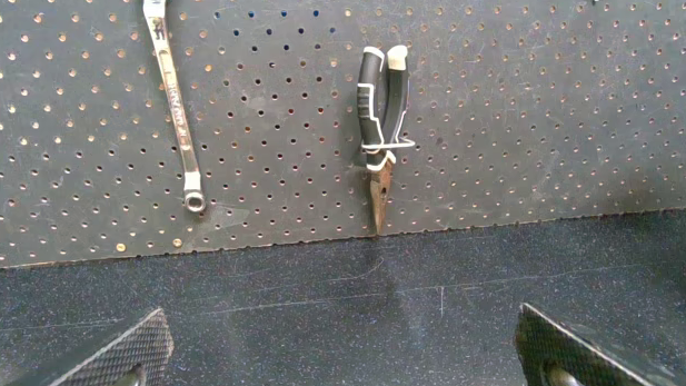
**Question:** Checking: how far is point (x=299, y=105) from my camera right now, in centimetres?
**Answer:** Its depth is about 31.3 cm.

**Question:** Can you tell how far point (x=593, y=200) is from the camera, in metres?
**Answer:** Point (x=593, y=200) sits about 0.397 m away.

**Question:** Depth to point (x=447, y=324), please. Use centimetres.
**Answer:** Roughly 27.9 cm from the viewpoint.

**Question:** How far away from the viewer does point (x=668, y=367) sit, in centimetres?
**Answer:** The depth is 24.7 cm.

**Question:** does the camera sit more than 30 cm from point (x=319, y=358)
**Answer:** No

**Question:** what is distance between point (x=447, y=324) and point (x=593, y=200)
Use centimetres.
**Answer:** 24.4 cm

